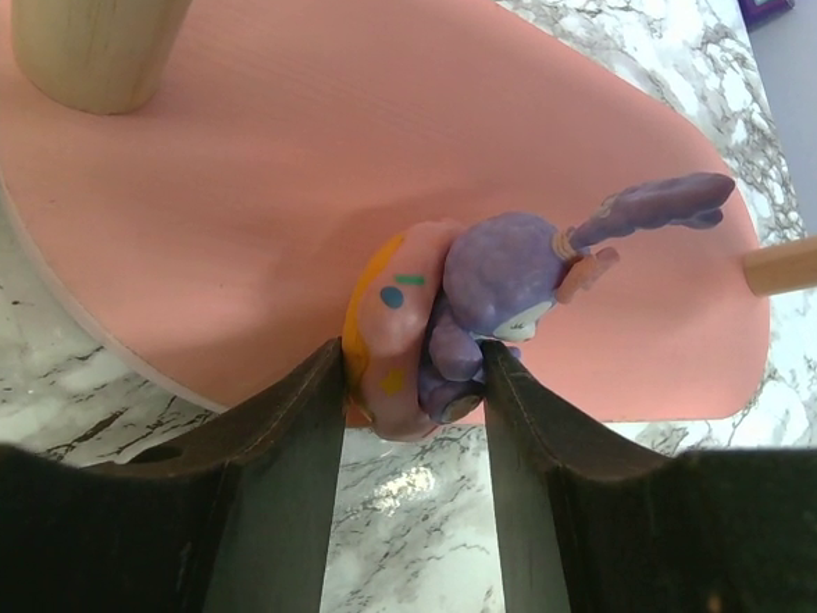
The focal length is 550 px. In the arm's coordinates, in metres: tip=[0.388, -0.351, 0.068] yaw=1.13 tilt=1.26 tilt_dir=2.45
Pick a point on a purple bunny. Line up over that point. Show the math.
Purple bunny: at (513, 266)
Where the gripper would land: (415, 354)
Gap right in the image: about 0.006 m
Gap up in the image: about 0.017 m
Image right, in the arm's axes = (cos(yaw), sin(yaw)) = (cos(1.13), sin(1.13)) = (0.427, 0.904)
Image up, in the arm's axes = (-sin(yaw), cos(yaw)) = (-0.904, 0.427)
Move = gap right * image right + gap up * image up = 0.006 * (0.427, 0.904) + 0.017 * (-0.904, 0.427) = (-0.013, 0.013) m
Target = tip + move = (0.388, -0.351) + (-0.013, 0.013) = (0.375, -0.338) m
Length of the move = sqrt((-0.013)^2 + 0.013^2) = 0.018 m
Lined up already (within 0.02 m)? 0.018 < 0.02, so yes
